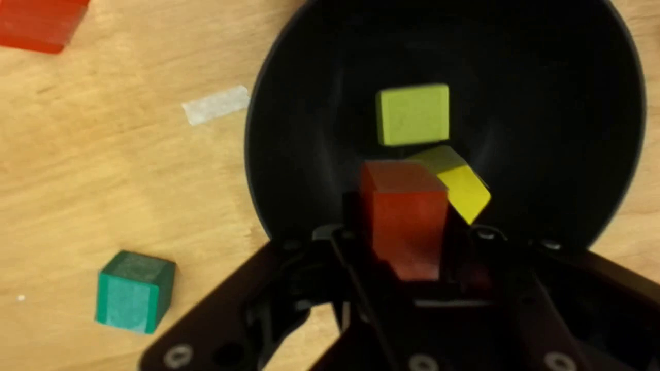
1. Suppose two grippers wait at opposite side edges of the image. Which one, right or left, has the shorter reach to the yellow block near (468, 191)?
Right.
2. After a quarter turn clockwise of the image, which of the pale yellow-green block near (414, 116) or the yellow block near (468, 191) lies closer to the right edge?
The pale yellow-green block.
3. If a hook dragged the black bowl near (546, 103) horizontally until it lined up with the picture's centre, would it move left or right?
Left.
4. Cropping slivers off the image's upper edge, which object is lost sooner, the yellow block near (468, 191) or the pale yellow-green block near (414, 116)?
The pale yellow-green block.
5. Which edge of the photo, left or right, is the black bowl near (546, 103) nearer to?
Right.
